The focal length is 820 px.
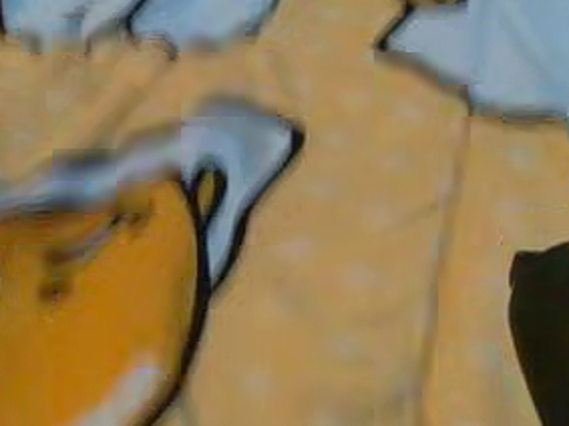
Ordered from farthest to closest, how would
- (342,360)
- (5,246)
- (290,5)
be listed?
(290,5), (5,246), (342,360)

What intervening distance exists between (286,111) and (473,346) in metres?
0.124

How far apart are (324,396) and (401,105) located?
131 mm

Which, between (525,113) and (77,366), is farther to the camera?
(525,113)

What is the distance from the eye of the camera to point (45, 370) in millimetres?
269

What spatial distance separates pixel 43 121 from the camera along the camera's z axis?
0.345m

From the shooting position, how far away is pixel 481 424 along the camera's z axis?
24.2 cm

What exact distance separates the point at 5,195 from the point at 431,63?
0.183 metres

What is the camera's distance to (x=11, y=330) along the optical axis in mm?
283

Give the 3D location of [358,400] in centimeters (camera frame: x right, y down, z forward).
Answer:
(2.2, 5.7, 25.2)

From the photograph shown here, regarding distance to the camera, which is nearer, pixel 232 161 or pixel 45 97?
pixel 232 161

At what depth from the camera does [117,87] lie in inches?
14.10

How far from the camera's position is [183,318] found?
0.272m

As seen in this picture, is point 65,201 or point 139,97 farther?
point 139,97

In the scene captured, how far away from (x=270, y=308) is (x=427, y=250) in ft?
0.183

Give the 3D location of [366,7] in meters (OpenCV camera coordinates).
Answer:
(0.037, -0.095, 0.388)

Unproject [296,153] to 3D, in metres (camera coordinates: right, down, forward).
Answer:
(0.004, -0.022, 0.317)

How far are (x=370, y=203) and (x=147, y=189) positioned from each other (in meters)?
0.083

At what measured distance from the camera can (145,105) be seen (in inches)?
13.66

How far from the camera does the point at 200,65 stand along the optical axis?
1.202 feet

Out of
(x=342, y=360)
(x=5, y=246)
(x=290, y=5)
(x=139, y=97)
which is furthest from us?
(x=290, y=5)

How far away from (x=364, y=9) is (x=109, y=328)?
0.653ft

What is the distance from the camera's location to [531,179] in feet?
0.991
